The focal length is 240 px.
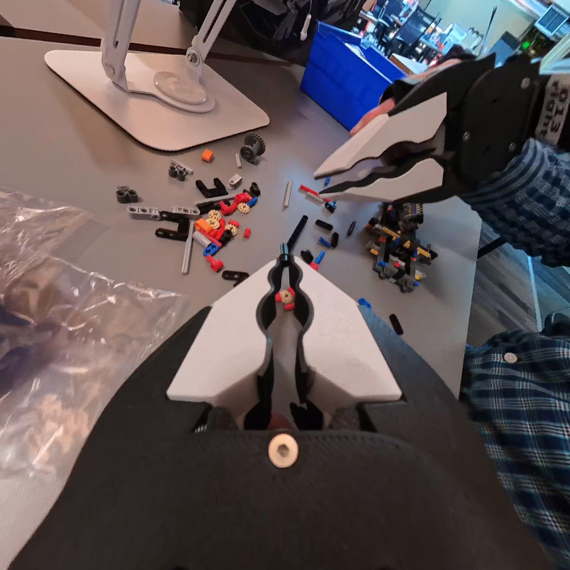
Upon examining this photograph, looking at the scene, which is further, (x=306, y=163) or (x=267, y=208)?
(x=306, y=163)

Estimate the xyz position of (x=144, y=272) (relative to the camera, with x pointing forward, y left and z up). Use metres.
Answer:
(0.177, 0.104, 0.010)

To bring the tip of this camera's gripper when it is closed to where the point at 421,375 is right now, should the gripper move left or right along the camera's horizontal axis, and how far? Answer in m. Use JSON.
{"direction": "right", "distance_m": 0.039}

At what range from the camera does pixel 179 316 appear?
6.75 inches

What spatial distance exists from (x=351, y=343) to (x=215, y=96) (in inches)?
16.26

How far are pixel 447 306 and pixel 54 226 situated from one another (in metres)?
0.413

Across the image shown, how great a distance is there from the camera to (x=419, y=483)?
0.045m

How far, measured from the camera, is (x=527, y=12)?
413.2 cm

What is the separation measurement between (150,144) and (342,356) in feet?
0.918

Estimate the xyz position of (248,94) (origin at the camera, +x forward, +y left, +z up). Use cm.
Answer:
(40.1, 6.0, 31.9)

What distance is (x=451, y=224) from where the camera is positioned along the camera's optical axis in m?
0.477

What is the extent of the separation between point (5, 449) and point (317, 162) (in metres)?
0.421

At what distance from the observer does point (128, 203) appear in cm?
20.1

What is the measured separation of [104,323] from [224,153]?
237 mm

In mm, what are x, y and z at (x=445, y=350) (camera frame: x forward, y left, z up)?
(272, -182, -74)

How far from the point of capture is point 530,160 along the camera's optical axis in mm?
243

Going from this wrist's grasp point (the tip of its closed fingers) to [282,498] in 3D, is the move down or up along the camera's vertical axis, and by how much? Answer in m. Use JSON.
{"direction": "down", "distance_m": 0.054}

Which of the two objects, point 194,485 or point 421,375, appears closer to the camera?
point 194,485

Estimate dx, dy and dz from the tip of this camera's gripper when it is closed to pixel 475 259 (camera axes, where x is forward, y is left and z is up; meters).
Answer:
(0.284, -0.346, 0.032)

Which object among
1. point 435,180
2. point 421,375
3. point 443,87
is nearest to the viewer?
point 421,375

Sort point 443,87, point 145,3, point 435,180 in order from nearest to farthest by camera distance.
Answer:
1. point 443,87
2. point 435,180
3. point 145,3

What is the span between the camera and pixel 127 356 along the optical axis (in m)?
0.142

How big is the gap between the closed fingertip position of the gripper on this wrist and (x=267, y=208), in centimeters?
14.2

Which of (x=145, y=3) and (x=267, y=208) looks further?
(x=145, y=3)

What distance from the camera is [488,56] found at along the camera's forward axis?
0.157m

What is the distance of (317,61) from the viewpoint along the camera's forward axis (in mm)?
467

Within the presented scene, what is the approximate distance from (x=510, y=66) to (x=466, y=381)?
273 mm
